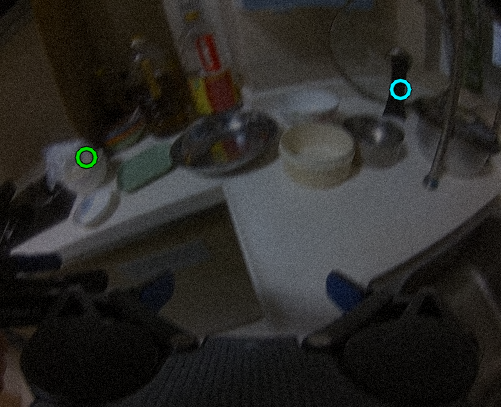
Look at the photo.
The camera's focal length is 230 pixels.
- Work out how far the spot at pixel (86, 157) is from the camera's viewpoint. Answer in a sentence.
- It's about 0.435 meters away.
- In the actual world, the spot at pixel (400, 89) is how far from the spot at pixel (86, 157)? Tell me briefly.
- About 0.714 meters.
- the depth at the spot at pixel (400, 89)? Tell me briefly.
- Looks like 0.379 meters.
